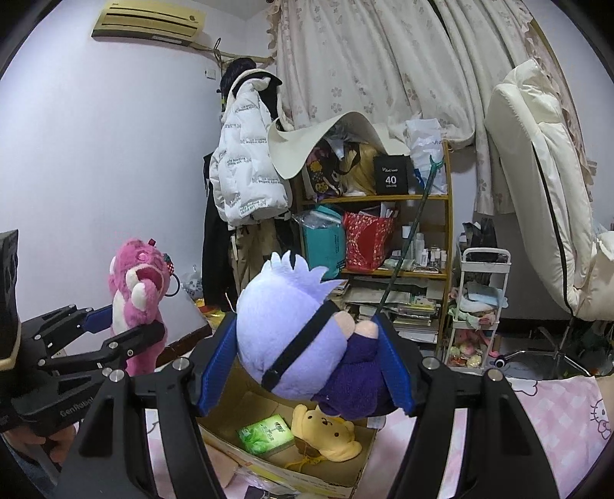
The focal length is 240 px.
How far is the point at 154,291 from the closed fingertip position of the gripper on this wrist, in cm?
10.6

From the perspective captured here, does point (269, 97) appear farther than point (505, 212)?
Yes

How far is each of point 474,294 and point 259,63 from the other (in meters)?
1.932

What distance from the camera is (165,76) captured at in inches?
36.33

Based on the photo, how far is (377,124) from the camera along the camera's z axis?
1.106 meters

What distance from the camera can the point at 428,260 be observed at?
37.90 inches

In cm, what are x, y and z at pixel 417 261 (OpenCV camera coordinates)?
(50.0, 3.1, 97.6)

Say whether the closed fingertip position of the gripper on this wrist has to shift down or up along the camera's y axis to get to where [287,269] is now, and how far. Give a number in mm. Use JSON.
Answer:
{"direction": "up", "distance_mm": 29}

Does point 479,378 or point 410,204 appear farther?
point 410,204

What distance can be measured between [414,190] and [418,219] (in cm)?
15.7

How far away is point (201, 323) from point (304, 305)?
1424mm

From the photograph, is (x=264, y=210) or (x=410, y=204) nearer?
(x=264, y=210)

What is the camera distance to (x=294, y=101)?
114.8cm

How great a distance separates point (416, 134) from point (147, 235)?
134.2 centimetres

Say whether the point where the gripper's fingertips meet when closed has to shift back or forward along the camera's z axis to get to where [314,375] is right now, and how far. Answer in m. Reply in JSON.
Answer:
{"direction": "back", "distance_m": 0.036}

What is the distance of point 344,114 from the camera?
0.813 m

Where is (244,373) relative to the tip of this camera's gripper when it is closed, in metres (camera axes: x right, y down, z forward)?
(-0.109, 0.172, 0.240)

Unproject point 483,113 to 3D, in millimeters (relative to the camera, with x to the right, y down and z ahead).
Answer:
(800, -637, 691)

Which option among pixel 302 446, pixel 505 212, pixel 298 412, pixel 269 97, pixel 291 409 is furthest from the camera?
pixel 269 97

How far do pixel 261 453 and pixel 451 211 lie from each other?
92.8cm

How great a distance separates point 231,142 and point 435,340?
4.081 feet

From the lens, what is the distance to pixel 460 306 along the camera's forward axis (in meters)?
0.750

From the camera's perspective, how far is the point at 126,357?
0.370ft

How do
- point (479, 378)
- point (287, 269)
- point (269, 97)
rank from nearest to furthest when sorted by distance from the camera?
point (479, 378) → point (287, 269) → point (269, 97)

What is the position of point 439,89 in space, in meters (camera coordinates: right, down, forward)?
(0.635, -0.783, 0.781)

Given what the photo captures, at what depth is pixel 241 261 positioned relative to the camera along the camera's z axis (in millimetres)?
1142

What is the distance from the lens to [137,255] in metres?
0.145
